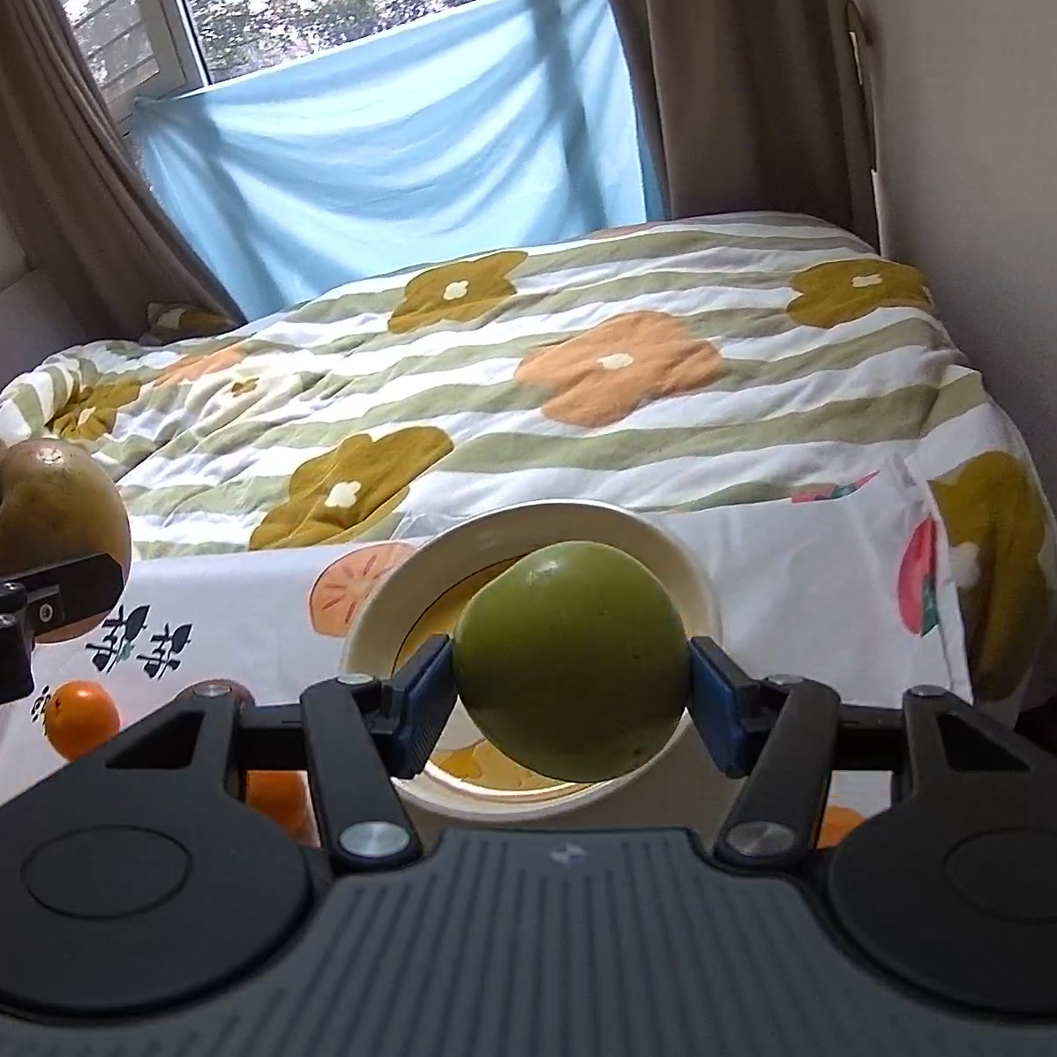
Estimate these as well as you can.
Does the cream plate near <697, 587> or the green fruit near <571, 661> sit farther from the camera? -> the cream plate
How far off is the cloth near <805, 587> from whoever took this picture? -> approximately 35.0 cm
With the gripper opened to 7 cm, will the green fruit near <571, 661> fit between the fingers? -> yes
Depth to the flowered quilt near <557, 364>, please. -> approximately 94.9 cm
